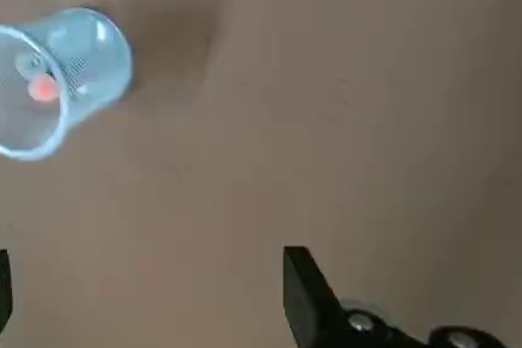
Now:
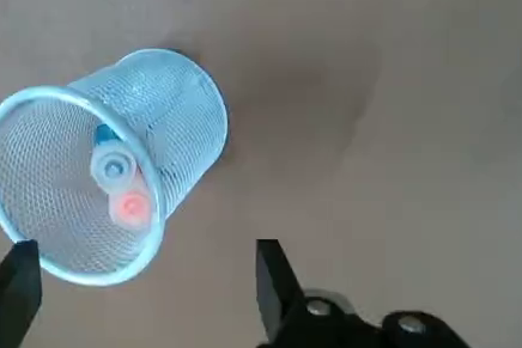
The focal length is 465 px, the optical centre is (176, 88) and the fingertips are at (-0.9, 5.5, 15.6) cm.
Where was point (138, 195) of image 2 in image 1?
[48, 82]
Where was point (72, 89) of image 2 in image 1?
[9, 25]
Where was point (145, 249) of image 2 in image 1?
[58, 128]
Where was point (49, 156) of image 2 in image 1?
[0, 74]
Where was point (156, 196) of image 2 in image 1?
[60, 85]
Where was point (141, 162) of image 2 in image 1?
[50, 63]
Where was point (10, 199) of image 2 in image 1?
out of view
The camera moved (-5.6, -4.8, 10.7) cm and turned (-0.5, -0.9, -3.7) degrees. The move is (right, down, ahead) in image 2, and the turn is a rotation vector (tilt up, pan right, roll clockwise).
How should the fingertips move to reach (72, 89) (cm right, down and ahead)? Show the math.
In image 1: (9, 25)
Lens distortion: small
Corrected for the turn = (9, 25) rotated by (0.5, 0.9, 3.7) degrees = (21, 11)
Disparity in y = 11 - 89 = -78 px
Pixels from centre = 11 - 88 = -77 px
Depth = (focal length * move down - pixels from centre * move ahead) / disparity = (465 * (-4.8) - (-77) * 10.7) / (-78) = (-2232 - (-823.9)) / (-78) = -1408.1 / (-78) = 18.1 cm
Right of the camera = (x - centre x) * depth / focal length = (72 - 176) * 18.1 / 465 = -4.0 cm
Down from the camera = (y - centre y) * depth / focal length = (89 - 88) * 18.1 / 465 = 0.0 cm
Offset = (right, down, depth) - fingertips = (-4.0, 0.0, 18.1) - (-0.9, 5.5, 15.6) = (-3.1, -5.5, 2.5) cm
Between the fingers? no
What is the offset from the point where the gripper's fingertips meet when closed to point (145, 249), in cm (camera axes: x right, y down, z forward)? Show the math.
In image 1: (58, 128)
Lens distortion: small
Corrected for the turn = (58, 128) rotated by (0.5, 0.9, 3.7) degrees = (64, 116)
Disparity in y = 116 - 249 = -133 px
Pixels from centre = 116 - 88 = 28 px
Depth = (focal length * move down - pixels from centre * move ahead) / disparity = (465 * (-4.8) - 28 * 10.7) / (-133) = (-2232 - 299.6) / (-133) = -2531.6 / (-133) = 19.0 cm
Right of the camera = (x - centre x) * depth / focal length = (145 - 176) * 19.0 / 465 = -1.3 cm
Down from the camera = (y - centre y) * depth / focal length = (249 - 88) * 19.0 / 465 = 6.6 cm
Offset = (right, down, depth) - fingertips = (-1.3, 6.6, 19.0) - (-0.9, 5.5, 15.6) = (-0.4, 1.1, 3.4) cm
Between the fingers? no
